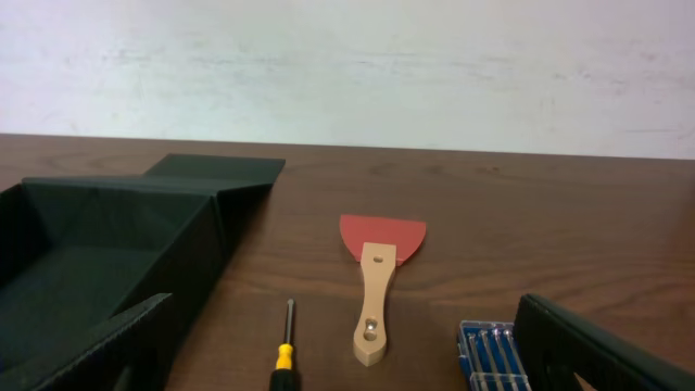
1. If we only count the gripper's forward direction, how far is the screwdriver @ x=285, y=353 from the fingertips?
roughly 11.0 centimeters
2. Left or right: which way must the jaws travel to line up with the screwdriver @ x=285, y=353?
left
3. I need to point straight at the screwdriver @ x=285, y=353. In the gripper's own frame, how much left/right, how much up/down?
4.3 centimeters left, 13.8 centimeters down
